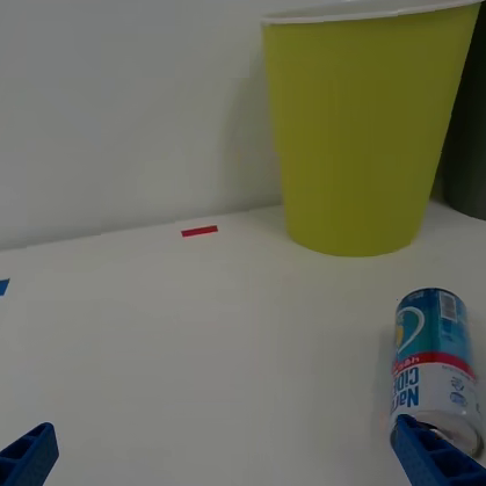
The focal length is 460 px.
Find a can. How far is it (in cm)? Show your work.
Location: (435, 365)
Edge pixels: (393, 380), (473, 370)
Size in the image = √((473 − 393)² + (380 − 370)²) = 81 px
True size ≈ 5.0 cm
Distance = focal length × true size / size in the image = 460 × 5.0 / 81 = 28.4 cm
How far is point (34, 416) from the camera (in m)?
0.346
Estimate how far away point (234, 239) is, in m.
0.560
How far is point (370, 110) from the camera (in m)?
0.392
